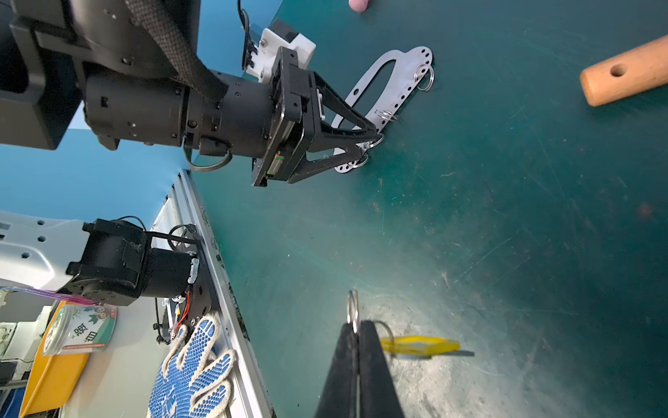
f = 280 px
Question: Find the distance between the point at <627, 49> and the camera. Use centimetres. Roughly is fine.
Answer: 15 centimetres

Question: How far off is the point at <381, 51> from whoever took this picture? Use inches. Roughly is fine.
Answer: 12 inches

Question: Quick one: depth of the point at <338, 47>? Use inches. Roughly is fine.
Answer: 15 inches

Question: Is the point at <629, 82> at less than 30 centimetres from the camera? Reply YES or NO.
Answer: YES

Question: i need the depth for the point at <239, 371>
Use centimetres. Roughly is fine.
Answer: 33 centimetres

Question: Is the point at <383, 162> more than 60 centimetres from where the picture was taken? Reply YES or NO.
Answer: NO

